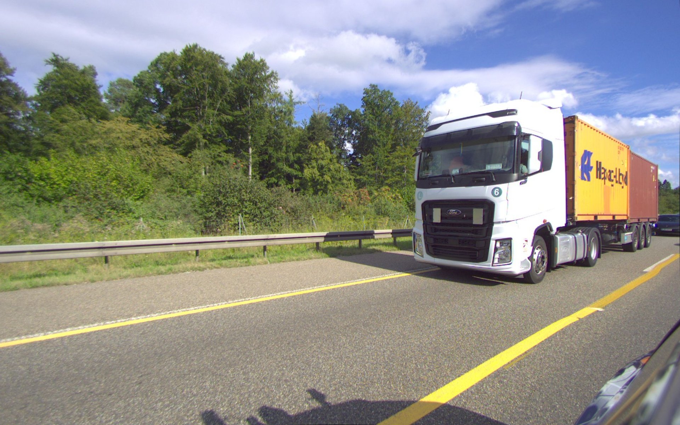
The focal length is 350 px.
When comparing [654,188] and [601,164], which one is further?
[654,188]

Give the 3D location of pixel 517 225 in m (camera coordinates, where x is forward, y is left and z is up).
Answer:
(6.70, -3.47, -0.31)

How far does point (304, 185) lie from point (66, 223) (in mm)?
29969

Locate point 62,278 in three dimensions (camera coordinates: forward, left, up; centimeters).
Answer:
(702, 545, -134)

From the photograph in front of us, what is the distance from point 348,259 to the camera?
10.5 meters

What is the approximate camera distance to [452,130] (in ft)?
25.8

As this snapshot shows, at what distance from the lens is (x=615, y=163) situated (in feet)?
36.7

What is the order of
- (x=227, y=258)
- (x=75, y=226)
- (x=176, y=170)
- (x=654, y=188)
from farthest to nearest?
(x=176, y=170), (x=654, y=188), (x=75, y=226), (x=227, y=258)

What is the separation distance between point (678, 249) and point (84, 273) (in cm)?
1972

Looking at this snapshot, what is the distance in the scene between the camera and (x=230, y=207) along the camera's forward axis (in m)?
18.3

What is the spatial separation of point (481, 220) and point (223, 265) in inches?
247

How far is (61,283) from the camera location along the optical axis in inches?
266

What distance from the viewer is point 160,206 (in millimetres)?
17118

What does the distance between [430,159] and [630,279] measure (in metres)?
4.98

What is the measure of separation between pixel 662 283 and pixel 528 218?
3.30 meters

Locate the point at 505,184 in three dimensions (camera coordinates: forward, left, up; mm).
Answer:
(6783, -3281, 442)

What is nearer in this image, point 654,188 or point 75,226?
point 75,226

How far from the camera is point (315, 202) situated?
27.6m

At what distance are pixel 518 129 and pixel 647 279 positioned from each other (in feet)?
14.7

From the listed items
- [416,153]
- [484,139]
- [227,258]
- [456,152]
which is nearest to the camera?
[484,139]

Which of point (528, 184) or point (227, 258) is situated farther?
point (227, 258)

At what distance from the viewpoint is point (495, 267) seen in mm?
6857

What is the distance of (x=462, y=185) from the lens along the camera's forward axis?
24.3 ft
